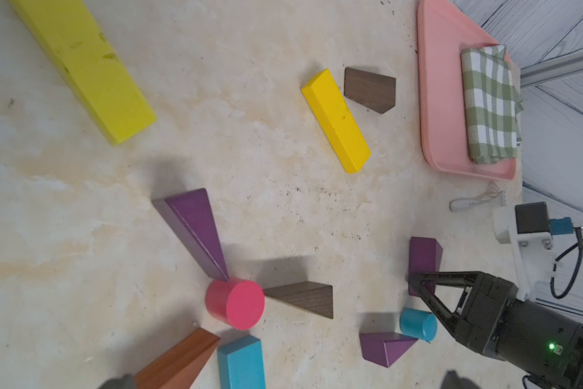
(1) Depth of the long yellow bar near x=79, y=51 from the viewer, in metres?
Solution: 0.182 m
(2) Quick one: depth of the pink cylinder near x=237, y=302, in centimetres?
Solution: 21.8 cm
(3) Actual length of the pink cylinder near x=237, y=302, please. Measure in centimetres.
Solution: 4.0 cm
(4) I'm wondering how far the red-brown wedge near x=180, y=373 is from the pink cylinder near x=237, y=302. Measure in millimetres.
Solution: 49 mm
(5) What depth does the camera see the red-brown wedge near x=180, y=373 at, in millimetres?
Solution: 194 mm
